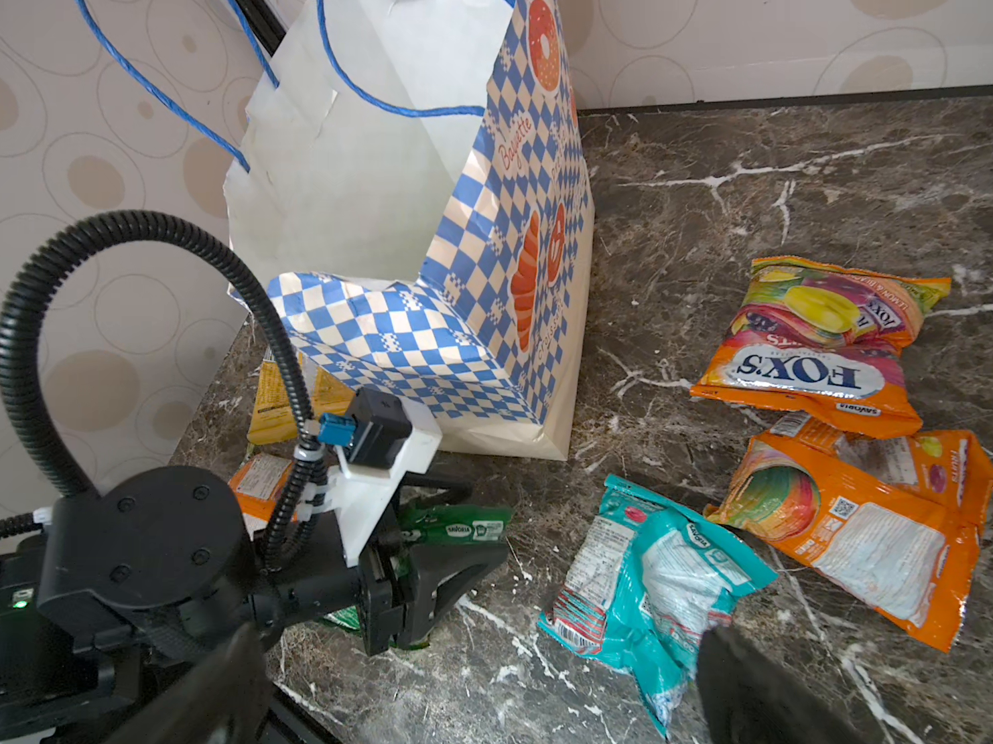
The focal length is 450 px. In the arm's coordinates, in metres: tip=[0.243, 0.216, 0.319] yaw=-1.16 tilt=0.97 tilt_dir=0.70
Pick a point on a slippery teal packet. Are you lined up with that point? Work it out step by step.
Slippery teal packet: pixel (660, 576)
Where the gripper would land if lowered vertically: (628, 640)
Gap right in the picture ≈ 0.027 m
Gap up in the picture ≈ 0.039 m
Picture right, in the arm's axes = (cos(yaw), sin(yaw)) = (cos(-1.16), sin(-1.16)) = (0.399, -0.917)
Picture up, in the arm's axes = (-sin(yaw), cos(yaw)) = (0.917, 0.399)
Move = gap right × picture right + gap up × picture up = 0.027 × (0.399, -0.917) + 0.039 × (0.917, 0.399) = (0.047, -0.009) m
Target = tip + move = (0.243, 0.216) + (0.047, -0.009) = (0.290, 0.207) m
Distance to move = √(0.047² + (-0.009)²) = 0.048 m
Lined up (within 0.02 m)? 0.048 ≥ 0.02, so no
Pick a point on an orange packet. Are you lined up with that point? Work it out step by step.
Orange packet: pixel (870, 509)
Where the gripper would land if lowered vertically: (628, 640)
Gap right in the picture ≈ 0.157 m
Gap up in the picture ≈ 0.070 m
Picture right, in the arm's axes = (cos(yaw), sin(yaw)) = (cos(-1.16), sin(-1.16)) = (0.399, -0.917)
Picture up, in the arm's axes = (-sin(yaw), cos(yaw)) = (0.917, 0.399)
Move = gap right × picture right + gap up × picture up = 0.157 × (0.399, -0.917) + 0.070 × (0.917, 0.399) = (0.127, -0.116) m
Target = tip + move = (0.243, 0.216) + (0.127, -0.116) = (0.370, 0.100) m
Distance to move = √(0.127² + (-0.116)²) = 0.172 m
Lined up (within 0.02 m)? 0.172 ≥ 0.02, so no
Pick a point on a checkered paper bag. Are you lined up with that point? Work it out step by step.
Checkered paper bag: pixel (428, 296)
Where the gripper would land if lowered vertically: (628, 640)
Gap right in the picture ≈ -0.048 m
Gap up in the picture ≈ 0.135 m
Picture right, in the arm's axes = (cos(yaw), sin(yaw)) = (cos(-1.16), sin(-1.16)) = (0.399, -0.917)
Picture up, in the arm's axes = (-sin(yaw), cos(yaw)) = (0.917, 0.399)
Move = gap right × picture right + gap up × picture up = -0.048 × (0.399, -0.917) + 0.135 × (0.917, 0.399) = (0.105, 0.098) m
Target = tip + move = (0.243, 0.216) + (0.105, 0.098) = (0.348, 0.314) m
Distance to move = √(0.105² + 0.098²) = 0.144 m
Lined up (within 0.02 m)? 0.144 ≥ 0.02, so no
